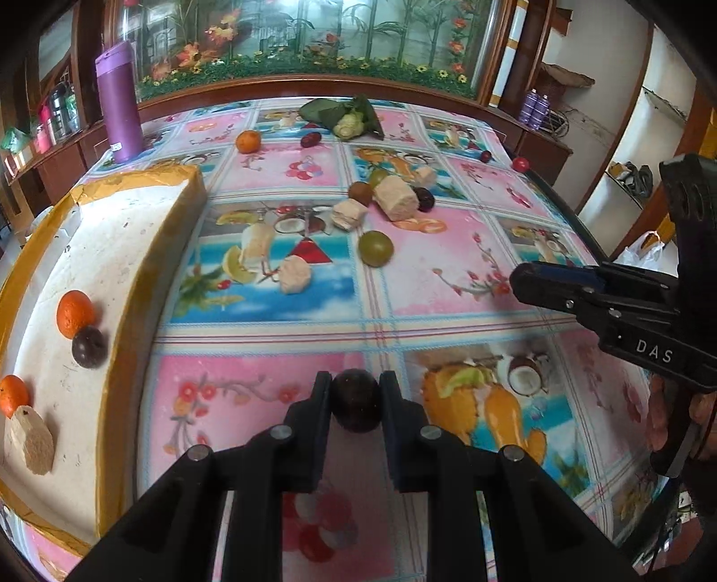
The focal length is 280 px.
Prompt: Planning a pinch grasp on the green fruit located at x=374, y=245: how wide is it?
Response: Close to 24 mm.

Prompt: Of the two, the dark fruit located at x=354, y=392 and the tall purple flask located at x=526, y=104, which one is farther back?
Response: My answer is the tall purple flask.

